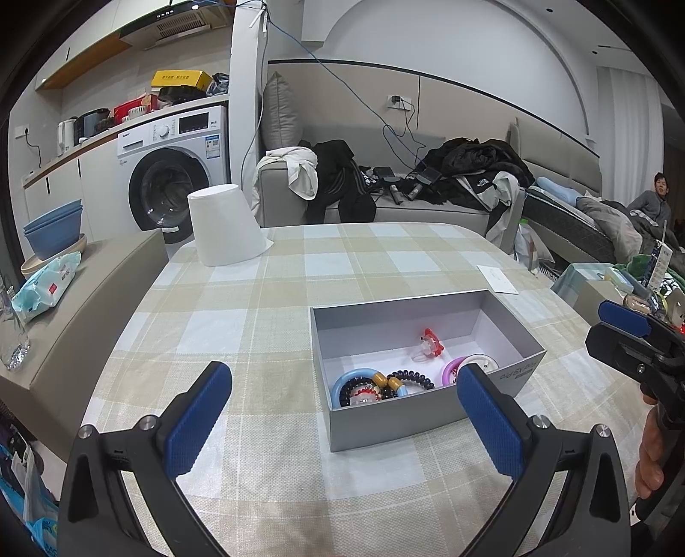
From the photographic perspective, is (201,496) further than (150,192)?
No

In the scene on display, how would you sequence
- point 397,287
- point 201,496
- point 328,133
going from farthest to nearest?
1. point 328,133
2. point 397,287
3. point 201,496

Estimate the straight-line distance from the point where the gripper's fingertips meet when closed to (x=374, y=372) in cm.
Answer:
8.3

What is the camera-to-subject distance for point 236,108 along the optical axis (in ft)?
2.927

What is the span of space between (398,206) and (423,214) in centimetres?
11.8

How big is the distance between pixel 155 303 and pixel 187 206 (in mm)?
974

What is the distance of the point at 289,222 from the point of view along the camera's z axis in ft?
3.289

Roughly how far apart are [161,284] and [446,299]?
0.400 meters

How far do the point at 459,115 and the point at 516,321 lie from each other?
6.396 feet

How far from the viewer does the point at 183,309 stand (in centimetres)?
29.8

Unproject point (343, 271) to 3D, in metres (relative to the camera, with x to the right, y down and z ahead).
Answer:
(0.002, -0.031, 0.392)

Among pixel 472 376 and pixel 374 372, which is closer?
pixel 472 376

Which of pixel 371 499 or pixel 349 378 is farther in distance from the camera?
pixel 349 378

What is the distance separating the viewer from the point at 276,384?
21.9 centimetres

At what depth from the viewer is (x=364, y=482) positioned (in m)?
0.148

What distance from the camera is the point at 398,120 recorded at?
146.0 centimetres

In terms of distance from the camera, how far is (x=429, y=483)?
0.470 feet

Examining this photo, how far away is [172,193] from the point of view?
3.326 feet

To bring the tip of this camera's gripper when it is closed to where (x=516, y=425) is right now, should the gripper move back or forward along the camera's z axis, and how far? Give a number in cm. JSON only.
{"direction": "back", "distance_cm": 7.0}

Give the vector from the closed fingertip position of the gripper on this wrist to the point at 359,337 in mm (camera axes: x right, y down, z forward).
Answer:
(17, 7, 113)

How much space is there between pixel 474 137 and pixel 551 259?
3.471ft

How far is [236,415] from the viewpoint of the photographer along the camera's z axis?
0.616ft

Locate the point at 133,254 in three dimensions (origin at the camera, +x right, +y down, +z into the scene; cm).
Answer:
(-35.5, -6.4, 34.2)

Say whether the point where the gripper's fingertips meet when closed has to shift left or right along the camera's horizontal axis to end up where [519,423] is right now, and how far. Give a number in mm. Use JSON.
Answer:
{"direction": "right", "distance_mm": 56}

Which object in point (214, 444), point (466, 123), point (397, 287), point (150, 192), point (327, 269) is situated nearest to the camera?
point (214, 444)

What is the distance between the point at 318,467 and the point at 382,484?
0.047 metres

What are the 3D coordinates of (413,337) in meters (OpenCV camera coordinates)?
(0.072, 0.046, 0.257)
